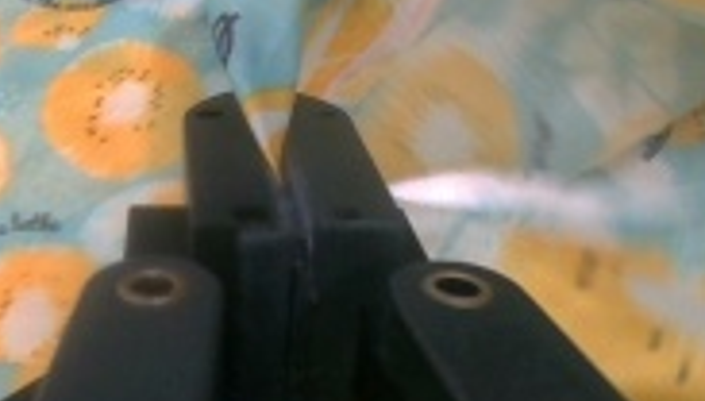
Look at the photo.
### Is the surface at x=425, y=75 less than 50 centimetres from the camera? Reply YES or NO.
YES.

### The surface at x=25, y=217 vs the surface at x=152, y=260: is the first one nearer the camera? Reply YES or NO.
NO.

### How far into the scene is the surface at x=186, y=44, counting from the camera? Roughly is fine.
24 centimetres.

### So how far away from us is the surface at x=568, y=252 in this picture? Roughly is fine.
21 centimetres.

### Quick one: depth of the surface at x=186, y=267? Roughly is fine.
8 centimetres.

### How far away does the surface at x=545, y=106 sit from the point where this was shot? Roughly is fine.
22 centimetres.

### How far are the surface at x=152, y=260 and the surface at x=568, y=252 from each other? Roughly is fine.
14 centimetres.

